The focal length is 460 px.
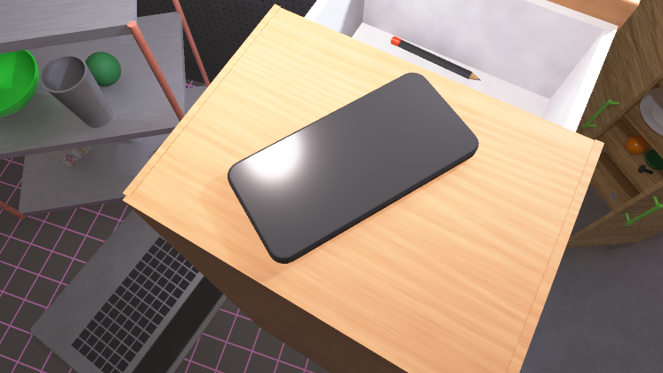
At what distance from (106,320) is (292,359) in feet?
1.160

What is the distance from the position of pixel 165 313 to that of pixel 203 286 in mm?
97

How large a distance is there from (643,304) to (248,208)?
73.27 inches

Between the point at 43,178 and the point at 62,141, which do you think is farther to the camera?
the point at 43,178

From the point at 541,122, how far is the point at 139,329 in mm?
785

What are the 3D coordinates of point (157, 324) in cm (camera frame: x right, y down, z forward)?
(-32.1, 25.4, 83.5)

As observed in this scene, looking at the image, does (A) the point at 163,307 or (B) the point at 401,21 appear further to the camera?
(A) the point at 163,307

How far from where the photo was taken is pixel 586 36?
0.372m

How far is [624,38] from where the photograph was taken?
139.5 centimetres

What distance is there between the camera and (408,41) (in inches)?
18.57

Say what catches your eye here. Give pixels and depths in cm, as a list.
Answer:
- cup (81, 94): 64.5 cm
- laptop (130, 313): 84.1 cm
- pencil (434, 59): 45.4 cm

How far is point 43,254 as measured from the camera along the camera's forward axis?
0.896 m

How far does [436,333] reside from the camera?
0.240 metres

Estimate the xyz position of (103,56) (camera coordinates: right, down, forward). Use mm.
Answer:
(-372, -212, 722)

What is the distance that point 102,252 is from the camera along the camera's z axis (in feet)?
2.910

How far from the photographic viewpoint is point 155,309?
846 millimetres

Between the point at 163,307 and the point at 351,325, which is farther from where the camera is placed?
the point at 163,307

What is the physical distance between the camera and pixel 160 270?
874 millimetres
